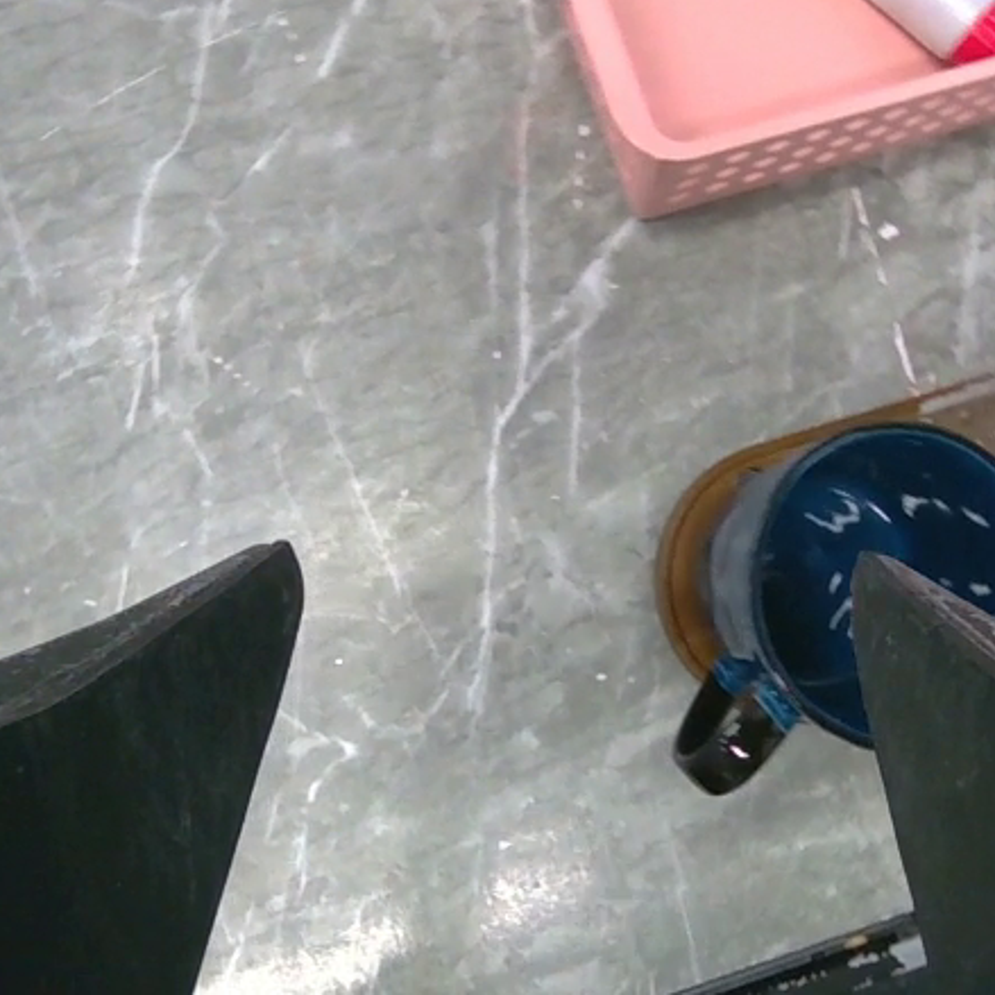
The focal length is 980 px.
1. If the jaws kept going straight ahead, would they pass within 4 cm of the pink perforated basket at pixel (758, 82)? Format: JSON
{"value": false}
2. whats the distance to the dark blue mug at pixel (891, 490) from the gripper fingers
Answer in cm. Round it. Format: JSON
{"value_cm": 19}
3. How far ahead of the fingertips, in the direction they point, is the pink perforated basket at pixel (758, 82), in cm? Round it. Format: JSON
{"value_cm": 28}
